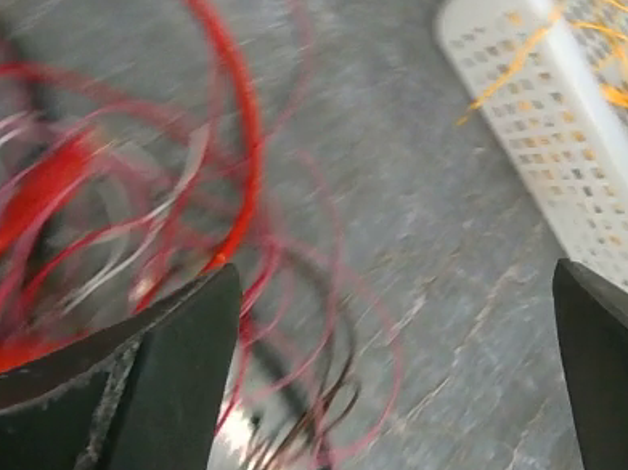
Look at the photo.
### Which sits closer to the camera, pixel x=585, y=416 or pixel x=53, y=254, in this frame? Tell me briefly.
Pixel x=585, y=416 is nearer.

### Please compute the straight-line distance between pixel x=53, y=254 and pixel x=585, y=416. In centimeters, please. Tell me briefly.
Estimated: 19.6 centimetres.

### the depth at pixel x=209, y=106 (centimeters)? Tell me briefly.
It's roughly 28.3 centimetres from the lens.

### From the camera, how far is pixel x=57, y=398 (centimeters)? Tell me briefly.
Close to 8.0 centimetres.

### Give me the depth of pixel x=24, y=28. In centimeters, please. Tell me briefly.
Close to 25.4 centimetres.

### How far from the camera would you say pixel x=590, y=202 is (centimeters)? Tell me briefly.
Estimated at 30.1 centimetres.

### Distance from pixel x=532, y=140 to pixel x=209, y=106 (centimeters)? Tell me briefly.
About 16.2 centimetres.

